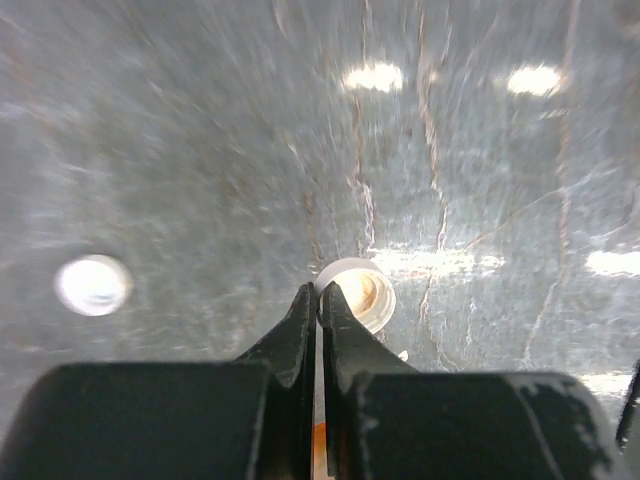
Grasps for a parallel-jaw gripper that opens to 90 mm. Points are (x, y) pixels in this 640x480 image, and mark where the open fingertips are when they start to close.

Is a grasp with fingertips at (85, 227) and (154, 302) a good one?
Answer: No

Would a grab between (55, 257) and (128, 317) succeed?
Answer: Yes

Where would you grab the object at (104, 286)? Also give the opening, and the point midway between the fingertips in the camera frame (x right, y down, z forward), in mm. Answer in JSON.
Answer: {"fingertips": [[62, 246], [132, 318]], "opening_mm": 54, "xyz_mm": [-127, 23, 217]}

